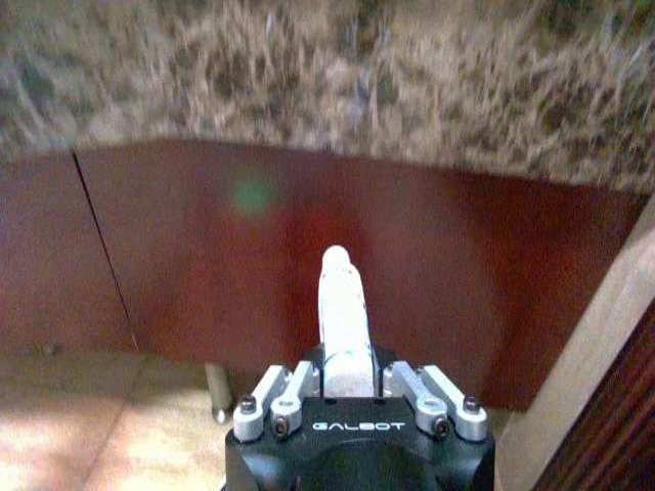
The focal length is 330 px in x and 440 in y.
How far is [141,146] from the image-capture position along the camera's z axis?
42.6cm
